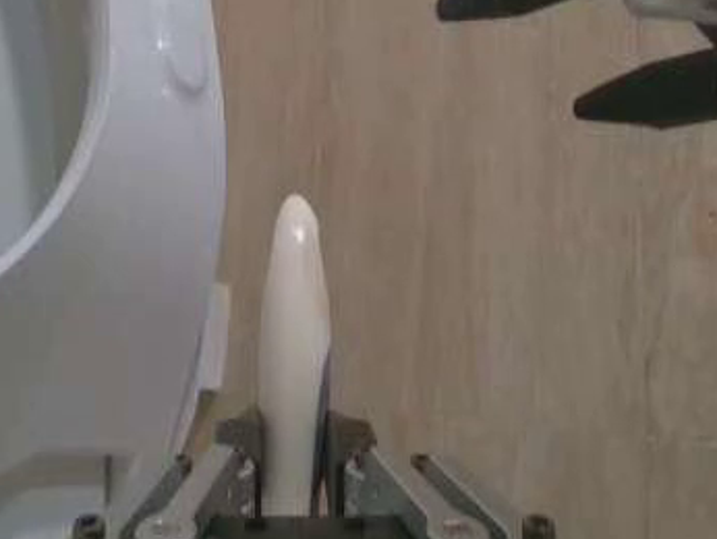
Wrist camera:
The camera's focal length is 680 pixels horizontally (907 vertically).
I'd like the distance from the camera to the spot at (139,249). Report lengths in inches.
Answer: The depth is 11.9 inches.
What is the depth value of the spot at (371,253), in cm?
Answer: Close to 64.9 centimeters.
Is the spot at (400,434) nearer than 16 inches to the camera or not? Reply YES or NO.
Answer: NO
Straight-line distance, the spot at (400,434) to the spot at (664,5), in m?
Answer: It comes to 0.442 meters.
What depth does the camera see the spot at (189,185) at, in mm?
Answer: Close to 326 millimeters.
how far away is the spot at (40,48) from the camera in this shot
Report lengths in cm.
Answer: Depth: 34.4 centimeters.
